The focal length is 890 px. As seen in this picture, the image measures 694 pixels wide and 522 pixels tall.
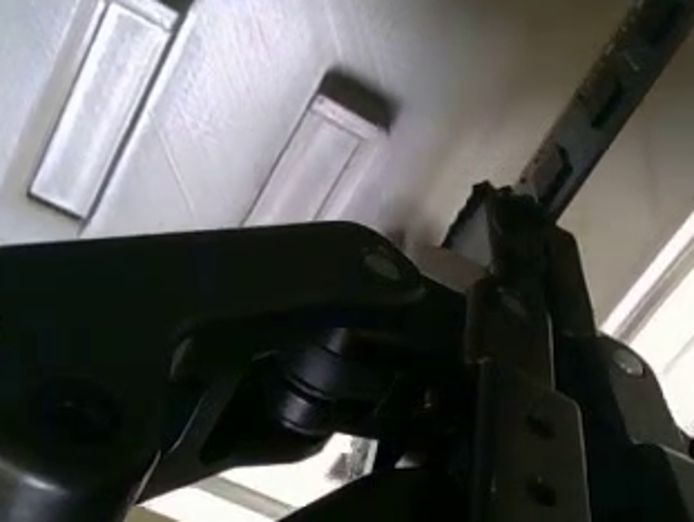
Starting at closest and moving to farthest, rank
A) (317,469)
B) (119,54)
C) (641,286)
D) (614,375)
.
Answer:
(614,375), (119,54), (641,286), (317,469)

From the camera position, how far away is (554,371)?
11.4cm

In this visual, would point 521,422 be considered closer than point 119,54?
Yes

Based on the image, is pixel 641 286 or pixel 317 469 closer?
pixel 641 286

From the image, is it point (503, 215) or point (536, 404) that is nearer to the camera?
point (536, 404)

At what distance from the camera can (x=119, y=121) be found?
19.4cm

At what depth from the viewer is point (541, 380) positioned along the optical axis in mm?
103

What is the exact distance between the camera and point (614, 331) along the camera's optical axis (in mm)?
224

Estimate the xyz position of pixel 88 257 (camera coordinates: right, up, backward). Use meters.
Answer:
(-0.025, 0.000, -0.092)

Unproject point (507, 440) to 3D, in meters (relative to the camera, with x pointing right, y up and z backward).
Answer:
(0.016, -0.018, -0.085)

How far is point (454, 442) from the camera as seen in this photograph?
0.098 m

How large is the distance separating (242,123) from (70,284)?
11.3 centimetres

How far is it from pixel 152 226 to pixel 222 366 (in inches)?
4.62

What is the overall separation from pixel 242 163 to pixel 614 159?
0.083 m

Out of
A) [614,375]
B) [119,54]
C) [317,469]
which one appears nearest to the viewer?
[614,375]

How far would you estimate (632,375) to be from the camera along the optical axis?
11.3cm

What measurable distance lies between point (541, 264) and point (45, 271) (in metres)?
0.073

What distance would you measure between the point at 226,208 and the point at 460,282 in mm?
90

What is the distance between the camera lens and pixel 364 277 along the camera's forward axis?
107 millimetres

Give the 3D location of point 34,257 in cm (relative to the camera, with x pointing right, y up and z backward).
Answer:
(-2.9, 0.0, -8.9)

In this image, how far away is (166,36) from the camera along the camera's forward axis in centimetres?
18.3

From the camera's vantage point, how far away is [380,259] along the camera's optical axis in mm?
112
